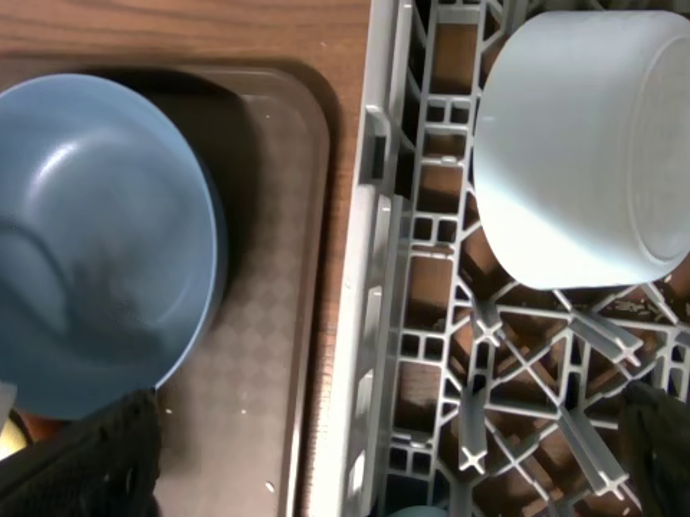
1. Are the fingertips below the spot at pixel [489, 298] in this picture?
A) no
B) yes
B)
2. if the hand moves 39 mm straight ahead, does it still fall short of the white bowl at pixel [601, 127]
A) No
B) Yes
B)
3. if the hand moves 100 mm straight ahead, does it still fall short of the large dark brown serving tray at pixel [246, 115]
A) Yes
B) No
A)
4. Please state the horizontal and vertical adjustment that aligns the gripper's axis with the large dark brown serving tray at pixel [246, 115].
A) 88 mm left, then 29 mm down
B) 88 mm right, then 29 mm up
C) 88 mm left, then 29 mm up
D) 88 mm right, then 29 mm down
C)
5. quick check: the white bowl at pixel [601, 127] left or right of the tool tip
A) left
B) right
B)
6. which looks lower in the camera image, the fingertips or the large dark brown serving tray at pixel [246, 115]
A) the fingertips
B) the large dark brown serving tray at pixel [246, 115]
A)
